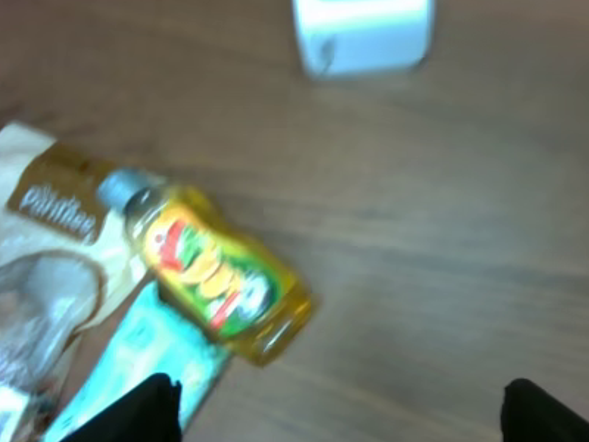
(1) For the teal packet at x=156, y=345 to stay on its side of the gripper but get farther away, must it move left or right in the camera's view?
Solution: left
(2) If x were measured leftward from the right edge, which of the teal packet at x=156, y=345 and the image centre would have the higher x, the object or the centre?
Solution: the object
